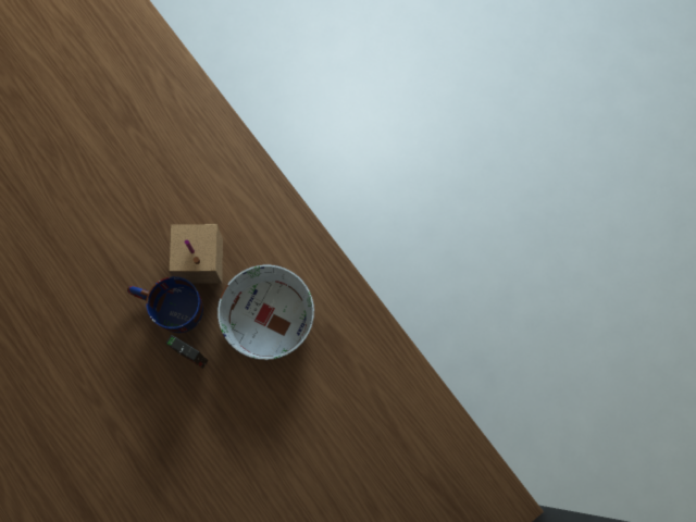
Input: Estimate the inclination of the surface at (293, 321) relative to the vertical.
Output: 90 deg.
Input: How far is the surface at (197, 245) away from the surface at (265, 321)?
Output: 5.9 inches.
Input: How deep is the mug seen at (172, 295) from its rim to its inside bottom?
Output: 2.1 inches.
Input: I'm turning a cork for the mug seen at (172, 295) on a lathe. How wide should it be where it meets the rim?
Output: 2.7 inches.
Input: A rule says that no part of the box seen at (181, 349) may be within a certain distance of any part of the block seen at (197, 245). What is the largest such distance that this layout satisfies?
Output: 3.5 inches.
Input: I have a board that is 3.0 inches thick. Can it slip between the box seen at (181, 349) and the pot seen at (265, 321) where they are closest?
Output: No.
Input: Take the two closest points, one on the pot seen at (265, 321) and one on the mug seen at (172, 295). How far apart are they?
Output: 1.1 inches.
